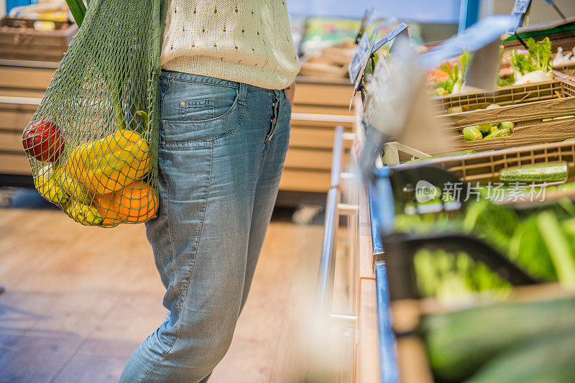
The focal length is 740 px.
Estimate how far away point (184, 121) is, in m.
1.10
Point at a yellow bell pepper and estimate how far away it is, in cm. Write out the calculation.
Position in the image: (111, 160)
Opposite edges: (72, 176), (149, 146)
Span in the image = sqrt((149 - 72)^2 + (176 - 146)^2) = 83 px
Real span: about 11.9 cm
Depth = focal length * real span / span in the image = 740 * 11.9 / 83 = 106.1 cm
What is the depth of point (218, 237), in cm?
113.1
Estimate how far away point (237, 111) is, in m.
1.12
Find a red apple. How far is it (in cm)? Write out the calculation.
Position in the image: (43, 141)
Opposite edges: (26, 126), (60, 154)
Span in the image = sqrt((60 - 26)^2 + (154 - 126)^2) = 44 px
Real span: about 6.3 cm
Depth = focal length * real span / span in the image = 740 * 6.3 / 44 = 106.0 cm
